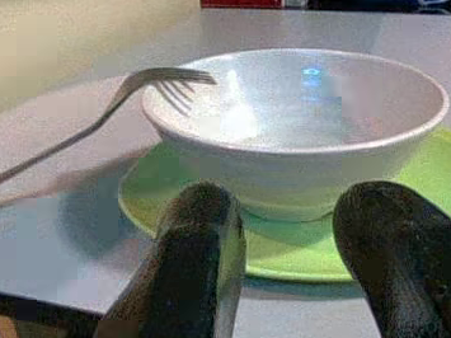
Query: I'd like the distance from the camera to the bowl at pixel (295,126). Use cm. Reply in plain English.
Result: In this image, the depth of the bowl at pixel (295,126) is roughly 33.1 centimeters.
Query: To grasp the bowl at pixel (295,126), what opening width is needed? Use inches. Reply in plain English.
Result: The width across the bowl at pixel (295,126) works out to 4.6 inches.
